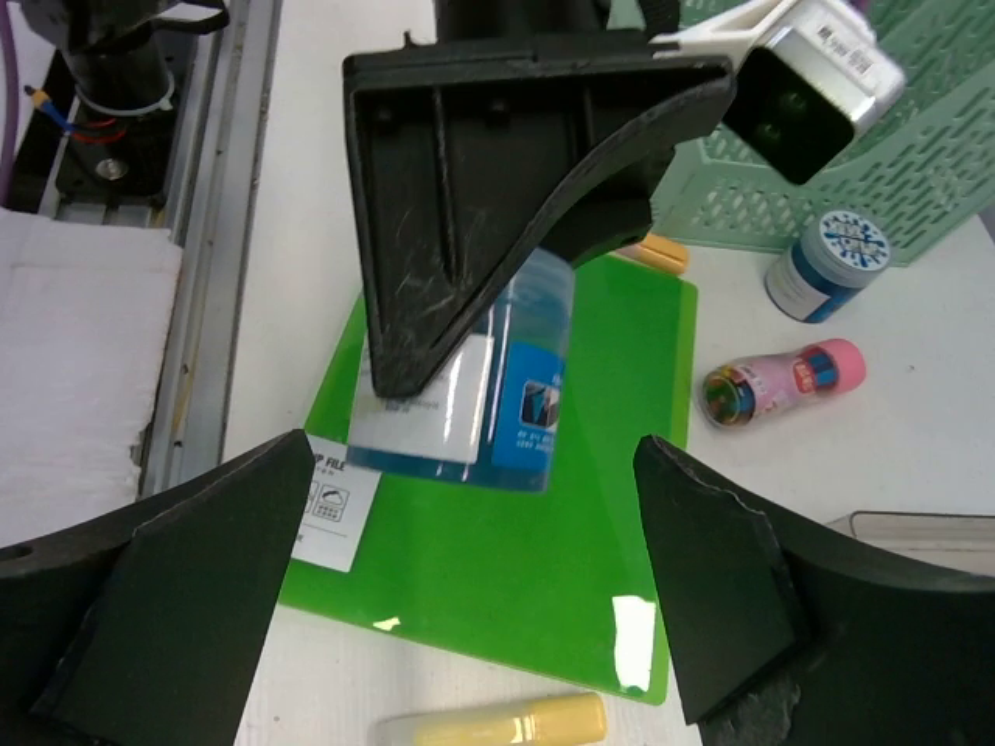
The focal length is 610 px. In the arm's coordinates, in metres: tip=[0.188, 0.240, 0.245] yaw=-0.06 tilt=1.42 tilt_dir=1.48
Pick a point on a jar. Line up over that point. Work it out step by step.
Jar: at (498, 389)
Where the gripper would land: (461, 472)
Offset right in the picture ≈ 0.008 m
Offset up in the picture ≈ 0.022 m
Picture right, in the arm's axes = (cos(yaw), sin(yaw)) = (cos(-0.06), sin(-0.06)) = (0.998, -0.060)
Picture up, in the arm's axes = (-sin(yaw), cos(yaw)) = (0.060, 0.998)
Move = offset right * picture right + offset up * picture up = 0.008 * (0.998, -0.060) + 0.022 * (0.060, 0.998) = (0.009, 0.021) m
New position = tip + move = (0.188, 0.240) + (0.009, 0.021) = (0.197, 0.261) m
Length of the move = sqrt(0.009^2 + 0.021^2) = 0.023 m
Already lined up (within 0.02 m)? 0.023 >= 0.02, so no
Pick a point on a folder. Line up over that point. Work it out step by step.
Folder: at (513, 560)
Where the gripper would land: (461, 472)
Offset right in the picture ≈ 0.067 m
Offset up in the picture ≈ 0.030 m, after correcting for the viewing angle (in raw pixels, the point is below the landing spot)
Picture right, in the arm's axes = (cos(yaw), sin(yaw)) = (cos(-0.06), sin(-0.06)) = (0.998, -0.060)
Picture up, in the arm's axes = (-sin(yaw), cos(yaw)) = (0.060, 0.998)
Move = offset right * picture right + offset up * picture up = 0.067 * (0.998, -0.060) + 0.030 * (0.060, 0.998) = (0.069, 0.026) m
New position = tip + move = (0.188, 0.240) + (0.069, 0.026) = (0.257, 0.266) m
Length of the move = sqrt(0.069^2 + 0.026^2) = 0.074 m
Already lined up (within 0.02 m)? 0.074 >= 0.02, so no
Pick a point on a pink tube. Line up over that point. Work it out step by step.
Pink tube: at (778, 381)
Where the gripper would land: (461, 472)
Offset right in the picture ≈ 0.242 m
Offset up in the picture ≈ 0.150 m
Picture right, in the arm's axes = (cos(yaw), sin(yaw)) = (cos(-0.06), sin(-0.06)) = (0.998, -0.060)
Picture up, in the arm's axes = (-sin(yaw), cos(yaw)) = (0.060, 0.998)
Move = offset right * picture right + offset up * picture up = 0.242 * (0.998, -0.060) + 0.150 * (0.060, 0.998) = (0.251, 0.135) m
New position = tip + move = (0.188, 0.240) + (0.251, 0.135) = (0.439, 0.375) m
Length of the move = sqrt(0.251^2 + 0.135^2) = 0.285 m
Already lined up (within 0.02 m)? 0.285 >= 0.02, so no
